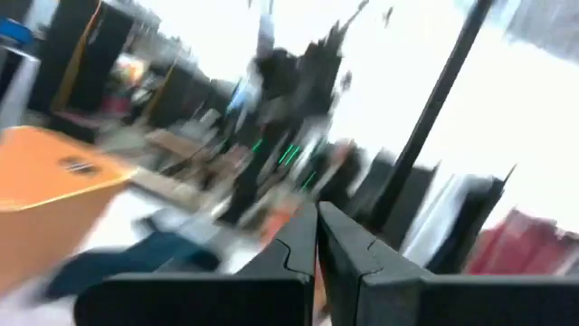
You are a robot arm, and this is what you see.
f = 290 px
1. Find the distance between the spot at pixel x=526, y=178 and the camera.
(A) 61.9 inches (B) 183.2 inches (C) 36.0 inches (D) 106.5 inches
D
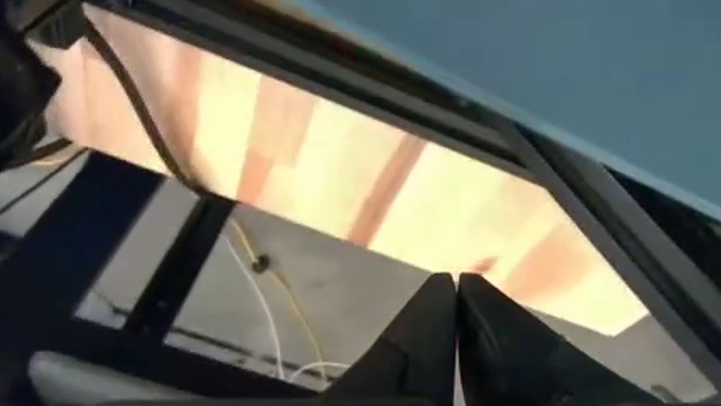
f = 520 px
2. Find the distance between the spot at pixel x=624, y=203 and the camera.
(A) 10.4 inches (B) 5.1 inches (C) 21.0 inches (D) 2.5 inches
B
